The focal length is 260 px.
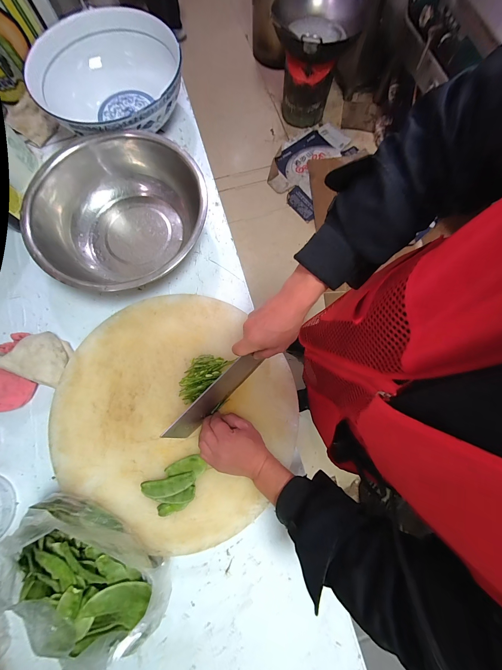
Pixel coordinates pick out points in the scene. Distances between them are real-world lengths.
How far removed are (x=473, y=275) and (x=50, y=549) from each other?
655 millimetres

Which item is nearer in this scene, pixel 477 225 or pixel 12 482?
pixel 477 225

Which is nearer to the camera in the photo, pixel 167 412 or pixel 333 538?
pixel 333 538

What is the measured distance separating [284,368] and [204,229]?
39.0cm

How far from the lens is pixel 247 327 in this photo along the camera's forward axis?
1.282 ft

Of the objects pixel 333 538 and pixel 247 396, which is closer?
pixel 333 538

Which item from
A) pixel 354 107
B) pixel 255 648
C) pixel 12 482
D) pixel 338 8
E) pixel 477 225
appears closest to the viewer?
pixel 477 225

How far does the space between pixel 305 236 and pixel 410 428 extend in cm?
156.6

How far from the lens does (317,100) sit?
173.1 centimetres

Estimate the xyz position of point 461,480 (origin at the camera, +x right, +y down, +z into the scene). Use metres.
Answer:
(0.145, 0.100, 0.175)

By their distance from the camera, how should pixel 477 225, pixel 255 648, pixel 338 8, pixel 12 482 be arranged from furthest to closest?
1. pixel 338 8
2. pixel 12 482
3. pixel 255 648
4. pixel 477 225

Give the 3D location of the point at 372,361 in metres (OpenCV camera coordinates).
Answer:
(0.154, 0.034, 0.324)

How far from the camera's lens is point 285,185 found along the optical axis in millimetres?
1730

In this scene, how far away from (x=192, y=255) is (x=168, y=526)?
549 mm

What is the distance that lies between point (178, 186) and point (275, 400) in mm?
526

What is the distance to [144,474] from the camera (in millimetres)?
462

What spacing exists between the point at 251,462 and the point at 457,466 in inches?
11.62

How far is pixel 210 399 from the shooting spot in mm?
461

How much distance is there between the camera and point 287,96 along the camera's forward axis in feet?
5.753

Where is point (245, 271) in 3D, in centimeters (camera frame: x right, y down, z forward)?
(-3.1, -38.7, 155.6)

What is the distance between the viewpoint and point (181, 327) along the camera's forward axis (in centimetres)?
52.0

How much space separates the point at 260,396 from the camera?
48.1cm

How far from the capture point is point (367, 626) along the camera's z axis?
0.878 ft
